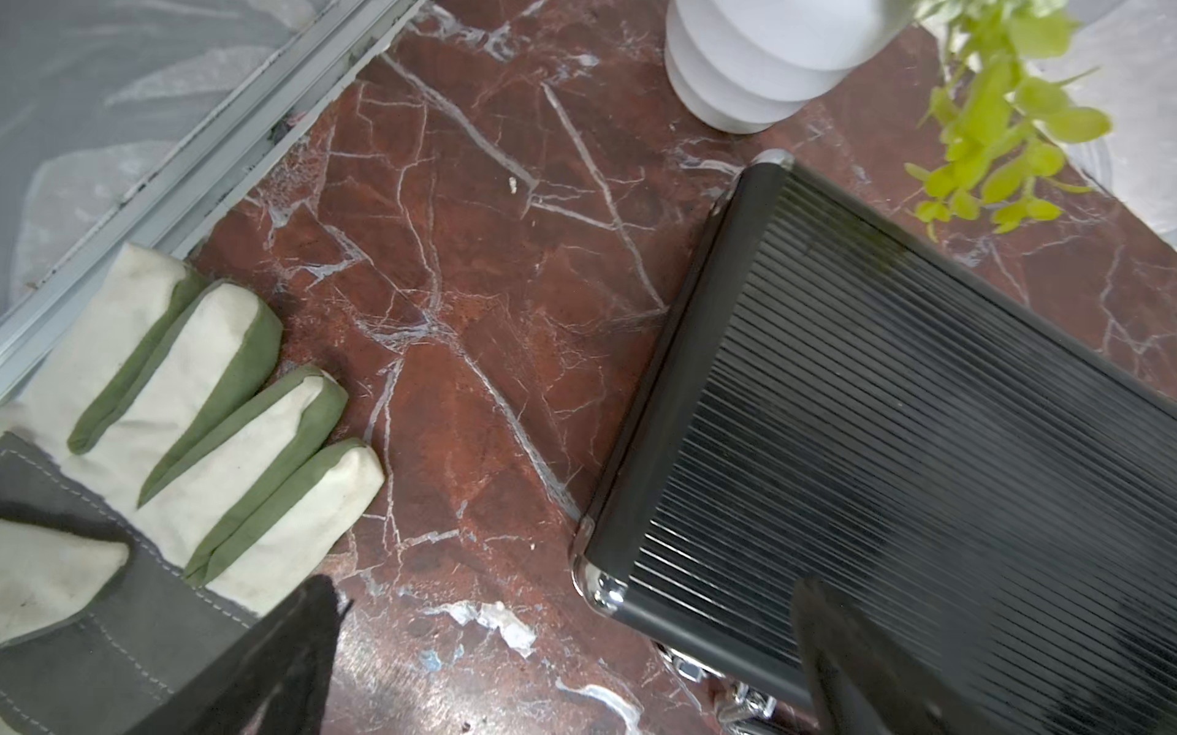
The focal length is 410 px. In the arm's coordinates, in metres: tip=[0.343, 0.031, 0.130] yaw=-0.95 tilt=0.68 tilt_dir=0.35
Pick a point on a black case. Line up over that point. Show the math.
Black case: at (872, 435)
Going straight down, the gripper lands at: (538, 515)
Error right in the picture ~ 0.137 m
Error up in the picture ~ 0.036 m
Picture right, in the arm's axes = (cos(yaw), sin(yaw)) = (cos(-0.95), sin(-0.95)) = (0.582, -0.813)
Picture up, in the arm's axes = (-sin(yaw), cos(yaw)) = (0.813, 0.582)
Move = error right * picture right + error up * picture up = 0.137 * (0.582, -0.813) + 0.036 * (0.813, 0.582) = (0.109, -0.090) m
Goal = tip + move = (0.343, 0.031) + (0.109, -0.090) = (0.452, -0.059) m
Distance to move = sqrt(0.109**2 + (-0.090)**2) = 0.141 m
Lined up before moving (within 0.02 m)? 0.141 >= 0.02, so no
